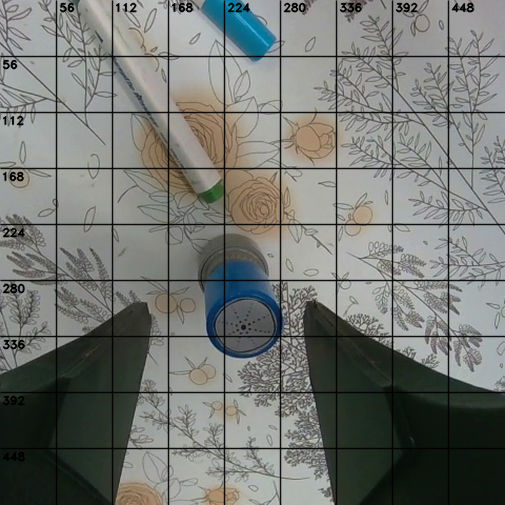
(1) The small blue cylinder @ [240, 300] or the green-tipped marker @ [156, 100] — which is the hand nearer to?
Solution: The small blue cylinder.
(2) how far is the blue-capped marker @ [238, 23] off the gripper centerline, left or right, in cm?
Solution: Right 0.4 centimetres.
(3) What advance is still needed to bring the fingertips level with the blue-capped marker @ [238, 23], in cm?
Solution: 9.2 centimetres.
